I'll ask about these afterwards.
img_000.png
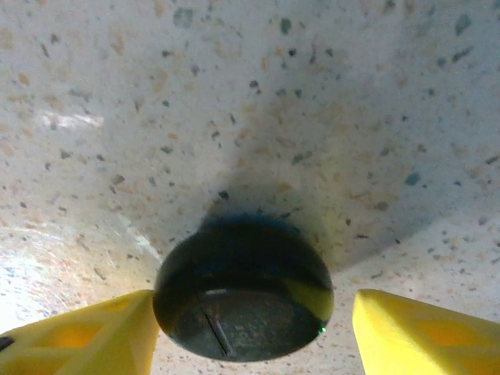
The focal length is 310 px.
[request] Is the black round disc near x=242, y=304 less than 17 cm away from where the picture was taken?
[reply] yes
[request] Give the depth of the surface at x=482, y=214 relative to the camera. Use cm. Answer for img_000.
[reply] 8.1
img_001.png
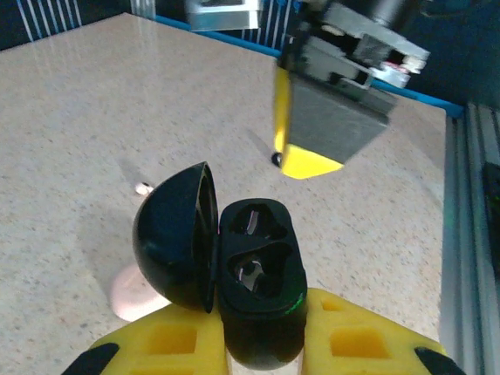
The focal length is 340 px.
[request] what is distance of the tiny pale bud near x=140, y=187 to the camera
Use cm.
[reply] 35.2
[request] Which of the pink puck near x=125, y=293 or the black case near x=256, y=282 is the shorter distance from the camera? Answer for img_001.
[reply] black case
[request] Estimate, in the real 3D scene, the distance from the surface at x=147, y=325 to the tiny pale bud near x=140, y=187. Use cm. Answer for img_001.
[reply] 30.0
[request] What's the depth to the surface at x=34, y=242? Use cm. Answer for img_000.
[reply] 8.7
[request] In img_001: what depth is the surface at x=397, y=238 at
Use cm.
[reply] 35.2
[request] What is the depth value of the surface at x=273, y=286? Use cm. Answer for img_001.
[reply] 7.8
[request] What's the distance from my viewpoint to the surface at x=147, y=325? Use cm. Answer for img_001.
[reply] 6.8
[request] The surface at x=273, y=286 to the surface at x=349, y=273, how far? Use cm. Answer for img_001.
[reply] 25.8
